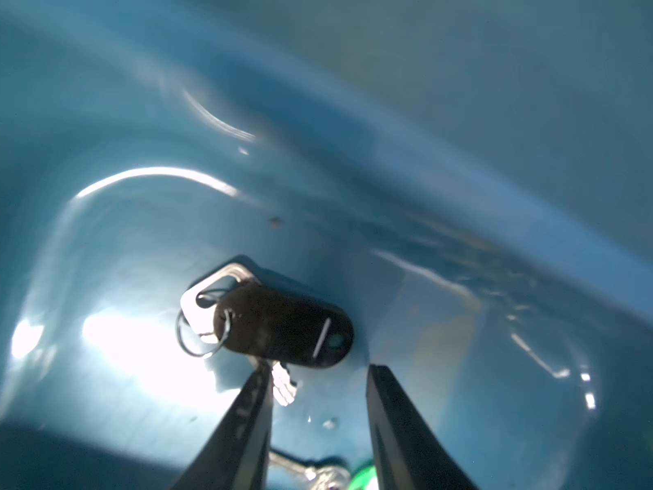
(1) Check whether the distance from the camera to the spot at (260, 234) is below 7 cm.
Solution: No.
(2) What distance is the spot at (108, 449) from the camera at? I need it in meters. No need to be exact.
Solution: Roughly 0.09 m.
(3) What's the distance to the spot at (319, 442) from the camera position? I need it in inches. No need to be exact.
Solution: Approximately 4 in.
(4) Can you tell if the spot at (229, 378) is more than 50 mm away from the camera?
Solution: Yes.
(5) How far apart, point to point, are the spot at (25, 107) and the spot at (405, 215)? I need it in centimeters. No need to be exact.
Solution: 12 cm
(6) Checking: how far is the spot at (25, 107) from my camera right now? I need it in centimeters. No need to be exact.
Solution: 7 cm from the camera.
